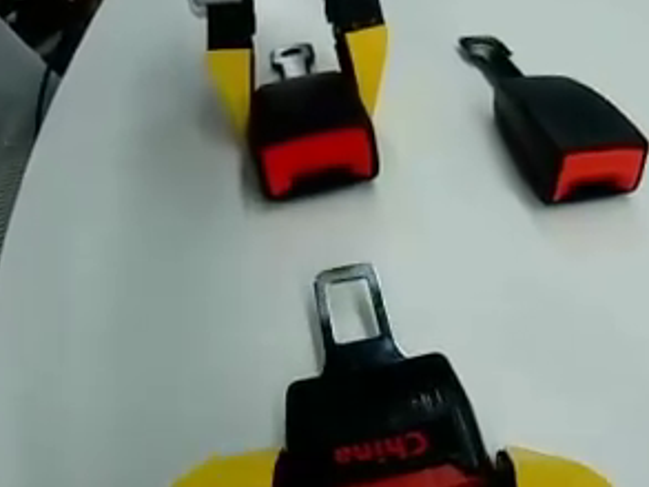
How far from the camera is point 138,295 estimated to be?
17.6 centimetres

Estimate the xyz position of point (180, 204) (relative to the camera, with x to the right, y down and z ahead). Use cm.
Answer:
(-6.7, -1.8, 20.9)

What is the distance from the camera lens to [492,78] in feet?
0.811

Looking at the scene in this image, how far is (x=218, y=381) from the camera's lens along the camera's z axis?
147mm

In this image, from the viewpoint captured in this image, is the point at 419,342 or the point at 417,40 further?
the point at 417,40

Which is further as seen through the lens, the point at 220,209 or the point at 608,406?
the point at 220,209

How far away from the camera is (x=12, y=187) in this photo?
261mm

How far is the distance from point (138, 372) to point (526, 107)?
19.0 centimetres

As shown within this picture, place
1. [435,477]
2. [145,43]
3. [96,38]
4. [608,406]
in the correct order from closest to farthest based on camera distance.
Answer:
[435,477]
[608,406]
[145,43]
[96,38]

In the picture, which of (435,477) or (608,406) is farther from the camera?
(608,406)

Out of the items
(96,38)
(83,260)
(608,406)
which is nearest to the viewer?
(608,406)

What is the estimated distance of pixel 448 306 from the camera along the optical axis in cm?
15.5

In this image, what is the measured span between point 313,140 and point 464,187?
67mm

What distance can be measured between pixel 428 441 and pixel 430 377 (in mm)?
21

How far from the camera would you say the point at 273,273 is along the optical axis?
0.175m

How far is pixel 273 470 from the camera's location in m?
0.095

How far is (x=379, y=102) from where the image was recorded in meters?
0.244

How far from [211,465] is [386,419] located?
0.045 metres

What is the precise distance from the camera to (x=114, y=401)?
14.6 cm

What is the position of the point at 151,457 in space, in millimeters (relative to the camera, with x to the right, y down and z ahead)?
(-57, 67, 131)

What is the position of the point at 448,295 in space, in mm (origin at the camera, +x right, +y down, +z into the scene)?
(43, 18, 158)

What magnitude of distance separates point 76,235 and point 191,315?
0.088 m

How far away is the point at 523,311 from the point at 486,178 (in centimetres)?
6.9
